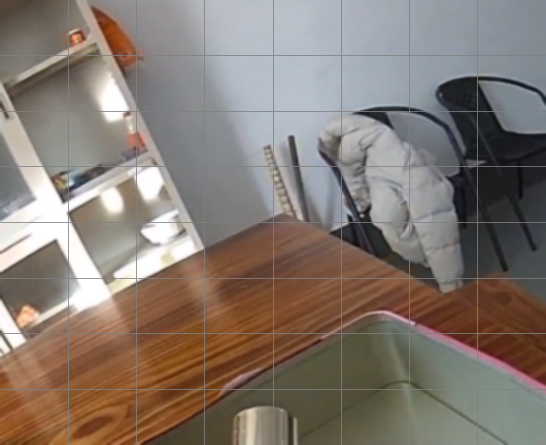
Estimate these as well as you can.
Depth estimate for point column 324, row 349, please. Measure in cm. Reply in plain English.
I'd estimate 29.8 cm.

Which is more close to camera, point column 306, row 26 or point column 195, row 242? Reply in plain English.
Point column 195, row 242 is nearer the lens.

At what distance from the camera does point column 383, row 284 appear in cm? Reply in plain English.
Maybe 48.2 cm.

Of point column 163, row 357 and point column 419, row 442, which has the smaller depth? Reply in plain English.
Point column 419, row 442, I think.

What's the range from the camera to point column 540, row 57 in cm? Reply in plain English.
Around 257.8 cm.

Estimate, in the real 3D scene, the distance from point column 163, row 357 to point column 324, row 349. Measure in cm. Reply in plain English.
It comes to 27.0 cm.

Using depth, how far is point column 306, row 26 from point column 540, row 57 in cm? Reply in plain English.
Looks like 143.9 cm.

